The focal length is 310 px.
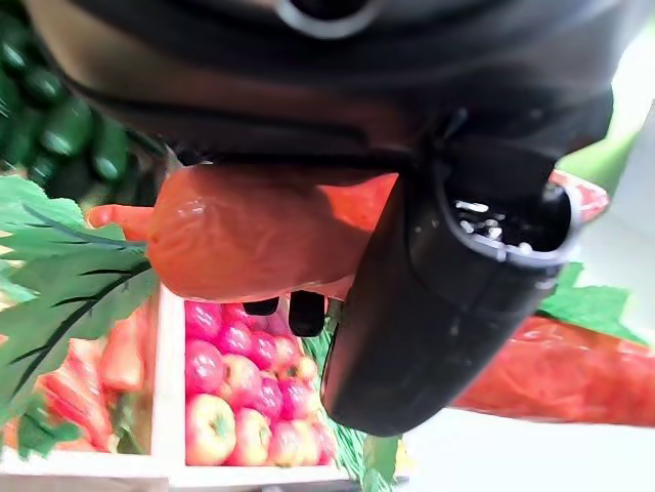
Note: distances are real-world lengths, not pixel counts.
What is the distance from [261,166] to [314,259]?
2.7 cm

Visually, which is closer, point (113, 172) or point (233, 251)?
point (233, 251)

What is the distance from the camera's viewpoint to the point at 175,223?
7.8 centimetres

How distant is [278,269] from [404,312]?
0.036 metres

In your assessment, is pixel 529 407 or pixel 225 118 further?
pixel 529 407

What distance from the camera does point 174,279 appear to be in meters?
0.083

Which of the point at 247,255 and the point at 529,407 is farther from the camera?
the point at 529,407

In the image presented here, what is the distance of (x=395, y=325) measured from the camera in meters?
0.063

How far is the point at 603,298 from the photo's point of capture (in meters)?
0.110

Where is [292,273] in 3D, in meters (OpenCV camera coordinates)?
(-0.014, 0.004, 0.082)

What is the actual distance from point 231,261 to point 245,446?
382 mm

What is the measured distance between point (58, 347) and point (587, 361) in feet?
0.570

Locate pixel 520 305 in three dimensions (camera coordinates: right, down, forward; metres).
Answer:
(0.031, 0.008, 0.055)

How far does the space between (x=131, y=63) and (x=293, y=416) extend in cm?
54.8

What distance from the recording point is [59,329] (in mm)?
102

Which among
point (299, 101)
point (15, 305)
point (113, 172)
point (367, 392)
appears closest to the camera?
point (299, 101)

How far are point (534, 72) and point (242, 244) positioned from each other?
67 mm

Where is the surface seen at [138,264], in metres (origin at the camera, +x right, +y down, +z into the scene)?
(-0.070, 0.002, 0.106)

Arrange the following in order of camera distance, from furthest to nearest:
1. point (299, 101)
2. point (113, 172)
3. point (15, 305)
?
point (113, 172), point (15, 305), point (299, 101)

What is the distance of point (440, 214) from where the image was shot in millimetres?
51

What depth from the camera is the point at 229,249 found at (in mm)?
79

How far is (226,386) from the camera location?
405mm

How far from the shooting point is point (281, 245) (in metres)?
0.080
